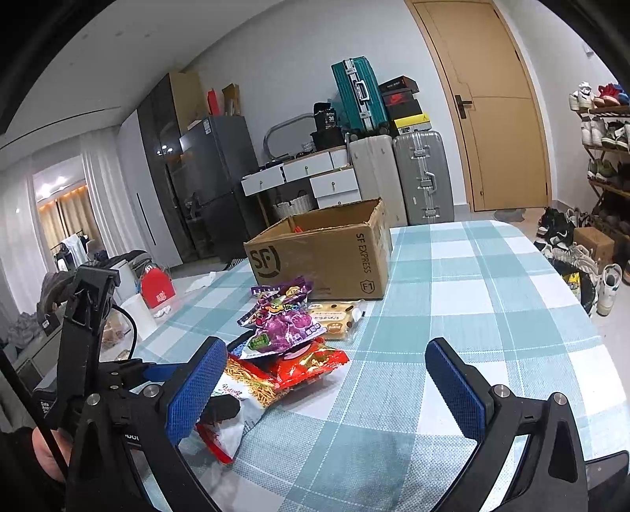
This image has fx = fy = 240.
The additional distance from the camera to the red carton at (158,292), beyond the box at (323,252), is 48 centimetres.
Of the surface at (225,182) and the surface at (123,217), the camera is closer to the surface at (225,182).
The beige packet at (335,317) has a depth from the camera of 28 centimetres.
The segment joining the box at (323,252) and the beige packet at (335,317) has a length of 9 centimetres.
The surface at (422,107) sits 166 centimetres from the camera.
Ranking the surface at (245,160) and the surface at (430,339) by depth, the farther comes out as the surface at (245,160).
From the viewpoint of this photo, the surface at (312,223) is 47 centimetres away.
